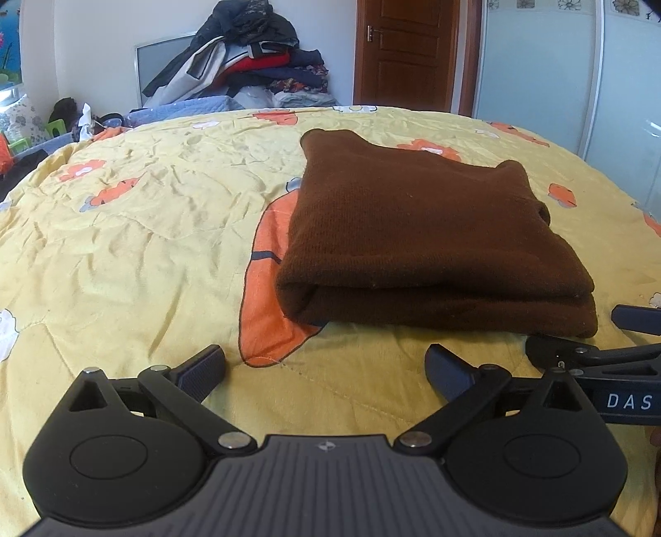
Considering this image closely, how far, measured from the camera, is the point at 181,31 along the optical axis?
1.652m

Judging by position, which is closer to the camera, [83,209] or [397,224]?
[397,224]

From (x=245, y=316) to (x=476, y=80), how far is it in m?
1.692

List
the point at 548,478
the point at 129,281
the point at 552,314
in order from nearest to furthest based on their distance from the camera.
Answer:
the point at 548,478 < the point at 552,314 < the point at 129,281

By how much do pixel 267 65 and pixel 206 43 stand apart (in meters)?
0.421

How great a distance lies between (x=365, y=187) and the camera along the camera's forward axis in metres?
0.203

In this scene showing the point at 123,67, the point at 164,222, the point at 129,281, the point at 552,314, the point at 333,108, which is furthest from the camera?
the point at 123,67

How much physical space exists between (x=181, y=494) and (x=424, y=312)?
140mm

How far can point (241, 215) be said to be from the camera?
25.5 centimetres

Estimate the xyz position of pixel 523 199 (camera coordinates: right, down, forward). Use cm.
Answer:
(14.1, -5.7, 18.8)

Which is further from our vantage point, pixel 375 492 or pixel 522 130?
pixel 522 130

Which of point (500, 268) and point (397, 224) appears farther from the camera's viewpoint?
point (397, 224)

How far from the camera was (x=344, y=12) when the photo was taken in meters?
1.759

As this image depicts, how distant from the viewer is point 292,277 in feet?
0.498

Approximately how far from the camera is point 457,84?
6.909 ft

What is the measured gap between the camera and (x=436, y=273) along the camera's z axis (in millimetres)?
149

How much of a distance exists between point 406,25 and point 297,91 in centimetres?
116.7

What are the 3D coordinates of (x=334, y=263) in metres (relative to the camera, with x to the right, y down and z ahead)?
(0.003, -0.007, 0.151)

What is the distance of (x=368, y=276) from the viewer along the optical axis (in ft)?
0.492

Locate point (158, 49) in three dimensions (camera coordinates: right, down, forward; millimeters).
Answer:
(-1364, -1830, 1706)

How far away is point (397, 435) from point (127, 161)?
51.0 cm

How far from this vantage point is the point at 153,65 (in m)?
1.783

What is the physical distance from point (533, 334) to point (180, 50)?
107.51 inches
